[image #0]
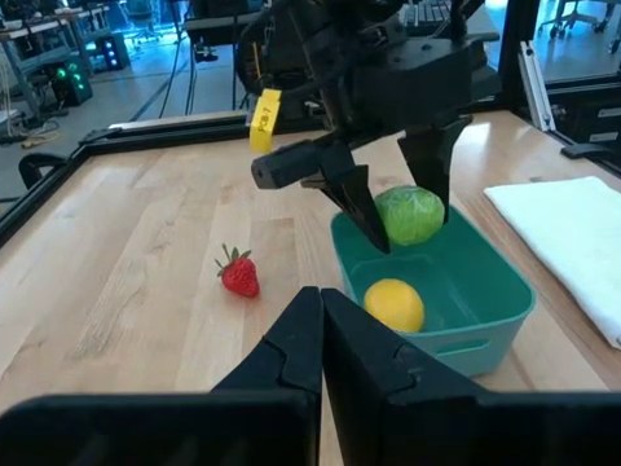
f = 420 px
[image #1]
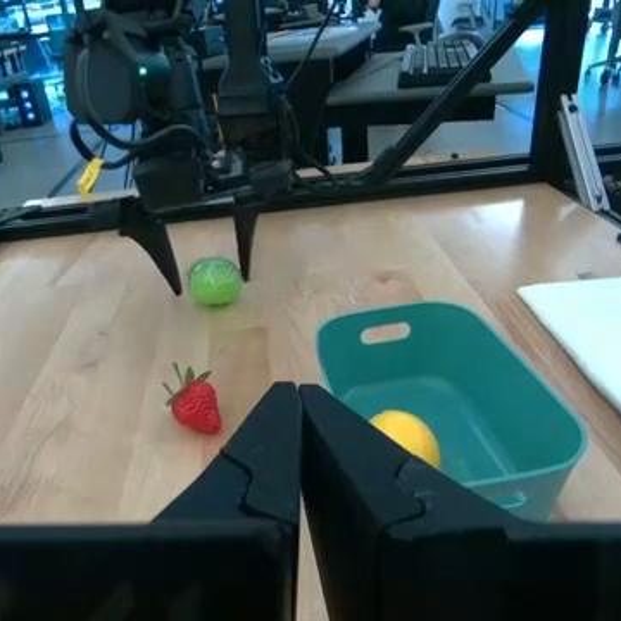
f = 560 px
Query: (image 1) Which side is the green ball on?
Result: left
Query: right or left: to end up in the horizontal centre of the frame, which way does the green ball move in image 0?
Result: left
